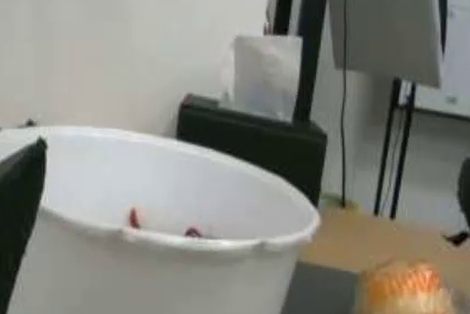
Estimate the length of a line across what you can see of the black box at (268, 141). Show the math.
True size ≈ 19.9 cm
Edge pixels: (183, 100), (322, 168)
Apparent size = √((322 − 183)² + (168 − 100)²) = 155 px
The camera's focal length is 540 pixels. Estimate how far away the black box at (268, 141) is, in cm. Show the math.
Distance from the camera = focal length × true size ÷ apparent size = 540 × 19.9 ÷ 155 = 69.3 cm
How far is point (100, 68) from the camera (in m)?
0.836
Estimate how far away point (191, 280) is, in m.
0.282
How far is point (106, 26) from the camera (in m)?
0.828
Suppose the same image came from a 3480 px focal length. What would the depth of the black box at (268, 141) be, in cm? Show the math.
Distance from the camera = focal length × true size ÷ apparent size = 3480 × 19.9 ÷ 155 = 446.8 cm
